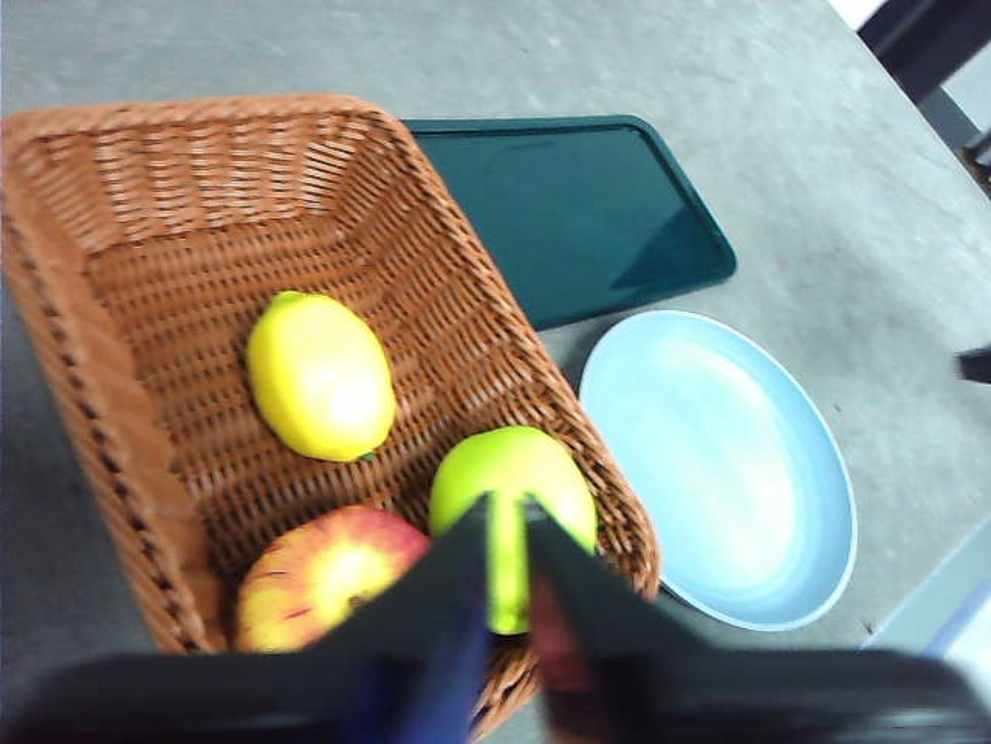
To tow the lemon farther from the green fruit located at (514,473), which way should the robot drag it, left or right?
Left
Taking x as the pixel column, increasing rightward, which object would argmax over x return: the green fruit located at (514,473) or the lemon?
The green fruit
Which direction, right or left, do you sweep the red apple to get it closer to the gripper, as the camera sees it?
Right
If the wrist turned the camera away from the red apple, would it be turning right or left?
Right
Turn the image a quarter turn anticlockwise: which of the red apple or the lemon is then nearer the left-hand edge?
The lemon
